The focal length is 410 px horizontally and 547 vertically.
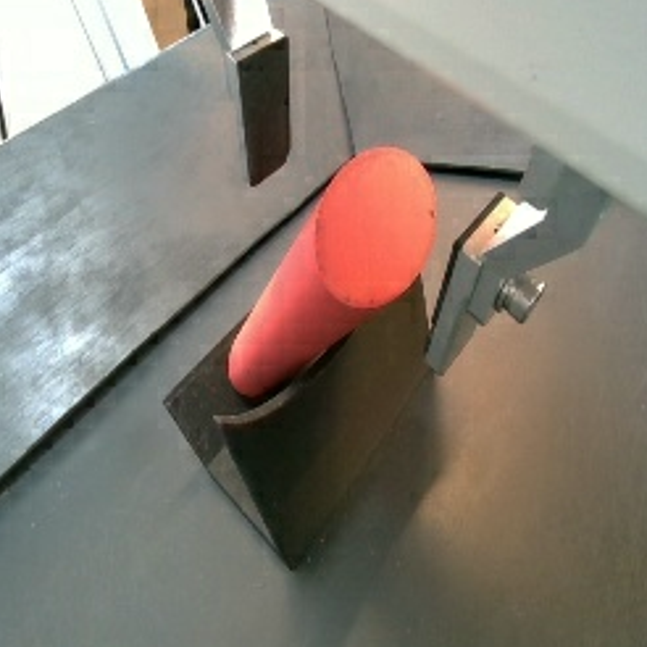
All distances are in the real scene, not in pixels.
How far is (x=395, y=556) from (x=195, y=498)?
0.395ft

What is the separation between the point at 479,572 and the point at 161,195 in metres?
0.361

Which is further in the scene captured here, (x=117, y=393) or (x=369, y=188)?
(x=117, y=393)

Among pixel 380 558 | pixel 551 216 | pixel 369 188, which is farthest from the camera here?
pixel 380 558

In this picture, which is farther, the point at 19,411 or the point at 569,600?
the point at 19,411

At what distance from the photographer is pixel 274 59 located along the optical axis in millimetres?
148

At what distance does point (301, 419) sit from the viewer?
0.575ft

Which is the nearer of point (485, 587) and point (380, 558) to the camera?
point (485, 587)

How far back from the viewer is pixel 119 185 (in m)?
0.388

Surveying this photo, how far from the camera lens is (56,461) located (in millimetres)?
303

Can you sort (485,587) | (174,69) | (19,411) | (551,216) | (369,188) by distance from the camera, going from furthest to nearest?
1. (174,69)
2. (19,411)
3. (485,587)
4. (369,188)
5. (551,216)

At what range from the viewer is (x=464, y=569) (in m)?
0.168

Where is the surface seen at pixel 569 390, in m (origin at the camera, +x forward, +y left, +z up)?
(0.204, -0.122, -0.025)

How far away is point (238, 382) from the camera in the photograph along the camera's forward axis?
0.797 ft

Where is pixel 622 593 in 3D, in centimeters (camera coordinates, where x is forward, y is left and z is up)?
(14.7, -10.7, -7.2)

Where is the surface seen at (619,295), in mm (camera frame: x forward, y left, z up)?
(232, -167, 12)

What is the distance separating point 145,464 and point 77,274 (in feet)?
0.534

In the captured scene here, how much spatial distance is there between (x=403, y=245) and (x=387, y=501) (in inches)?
4.14

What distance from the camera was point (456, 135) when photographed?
381 mm

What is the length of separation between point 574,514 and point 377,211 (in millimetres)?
126

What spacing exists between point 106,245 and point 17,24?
0.238m

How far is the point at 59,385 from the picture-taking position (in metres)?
0.325

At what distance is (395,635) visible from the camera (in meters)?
0.161
